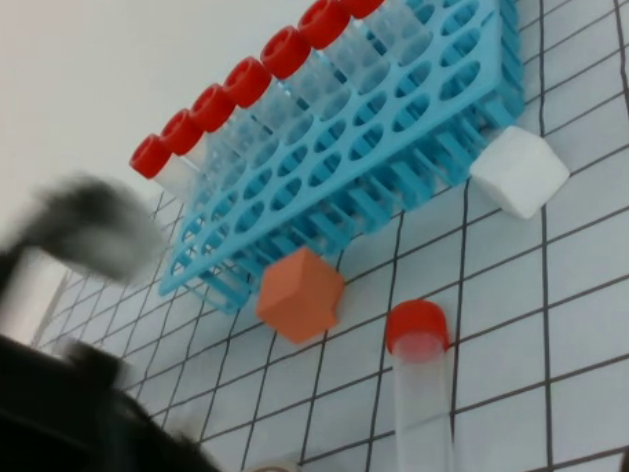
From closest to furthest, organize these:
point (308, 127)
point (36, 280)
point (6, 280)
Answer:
point (6, 280), point (308, 127), point (36, 280)

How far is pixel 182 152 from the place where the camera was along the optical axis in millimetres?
560

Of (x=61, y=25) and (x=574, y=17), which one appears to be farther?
(x=61, y=25)

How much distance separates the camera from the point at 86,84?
2.495 feet

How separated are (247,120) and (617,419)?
319 mm

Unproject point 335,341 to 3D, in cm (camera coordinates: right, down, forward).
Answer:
(1.1, 5.8, 44.9)

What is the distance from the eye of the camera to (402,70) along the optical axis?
18.99 inches

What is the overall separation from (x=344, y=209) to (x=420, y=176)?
5.1 centimetres

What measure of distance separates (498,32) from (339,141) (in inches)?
4.27

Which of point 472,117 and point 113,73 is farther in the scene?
point 113,73

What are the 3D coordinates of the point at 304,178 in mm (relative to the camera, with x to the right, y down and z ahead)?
(-6, -34, 489)

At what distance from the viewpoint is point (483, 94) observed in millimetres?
405

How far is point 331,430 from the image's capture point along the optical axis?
407 millimetres

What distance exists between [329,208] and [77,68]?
366 mm

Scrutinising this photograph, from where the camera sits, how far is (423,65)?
18.55 inches

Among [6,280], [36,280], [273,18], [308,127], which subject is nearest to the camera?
[6,280]

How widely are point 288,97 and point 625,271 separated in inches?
10.16

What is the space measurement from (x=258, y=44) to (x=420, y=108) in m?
0.282

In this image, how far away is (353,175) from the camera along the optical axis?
0.454m

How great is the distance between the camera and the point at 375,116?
47.3 cm

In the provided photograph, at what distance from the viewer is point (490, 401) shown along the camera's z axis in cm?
34.6

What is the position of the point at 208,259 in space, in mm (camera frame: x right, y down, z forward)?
(-66, 15, 518)
